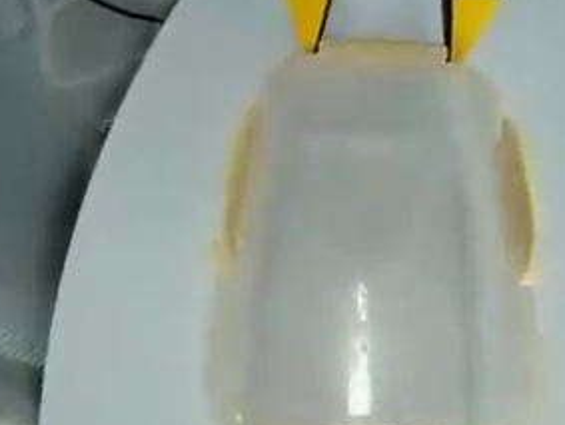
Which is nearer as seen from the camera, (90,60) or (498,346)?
(498,346)

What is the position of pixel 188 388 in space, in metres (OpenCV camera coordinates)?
(-0.049, 0.084, 0.194)

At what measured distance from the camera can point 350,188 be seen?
230 millimetres

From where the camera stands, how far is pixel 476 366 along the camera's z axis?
17.3 cm

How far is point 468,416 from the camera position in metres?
0.162

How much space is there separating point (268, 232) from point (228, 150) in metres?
0.073

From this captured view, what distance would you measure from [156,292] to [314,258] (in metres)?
0.089

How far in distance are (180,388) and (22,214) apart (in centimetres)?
16.2

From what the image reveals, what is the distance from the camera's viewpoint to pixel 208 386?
19.3 centimetres

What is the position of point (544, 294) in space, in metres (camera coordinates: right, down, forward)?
(0.138, 0.040, 0.191)

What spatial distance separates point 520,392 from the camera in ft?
0.545

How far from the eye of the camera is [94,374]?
0.669 feet

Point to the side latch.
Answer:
(238, 206)

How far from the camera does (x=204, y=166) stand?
264 mm

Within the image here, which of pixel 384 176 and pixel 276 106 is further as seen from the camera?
pixel 276 106

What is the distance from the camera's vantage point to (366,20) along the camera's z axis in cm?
33.1

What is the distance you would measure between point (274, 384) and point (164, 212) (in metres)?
0.123

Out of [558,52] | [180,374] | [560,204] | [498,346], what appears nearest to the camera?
[498,346]
